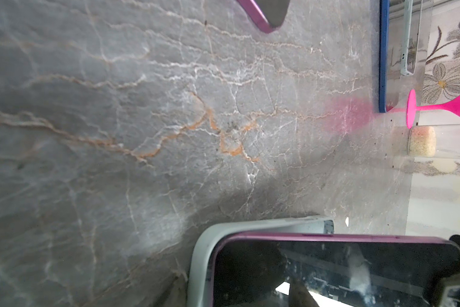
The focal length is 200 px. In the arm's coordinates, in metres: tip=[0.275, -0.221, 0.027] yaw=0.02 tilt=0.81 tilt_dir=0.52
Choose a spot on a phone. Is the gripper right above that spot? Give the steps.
Phone: pixel (331, 273)
Where the gripper would land: (231, 284)
Gap right in the picture ~ 0.052 m
Gap up in the picture ~ -0.005 m (as if seen from straight overhead; perspective puts the point's pixel above the landing spot)
Picture right, in the arm's axes = (cos(yaw), sin(yaw)) = (cos(0.02), sin(0.02)) = (1.000, 0.020)
Picture up, in the arm's axes = (-sin(yaw), cos(yaw)) = (-0.020, 1.000)
Move = gap right * picture right + gap up * picture up = 0.052 * (1.000, 0.020) + (-0.005) * (-0.020, 1.000) = (0.052, -0.004) m
Goal = tip + move = (0.275, -0.221) + (0.052, -0.004) = (0.327, -0.225) m
Distance to move = sqrt(0.052**2 + (-0.004)**2) = 0.052 m
Lined up (within 0.02 m)? 0.052 >= 0.02, so no
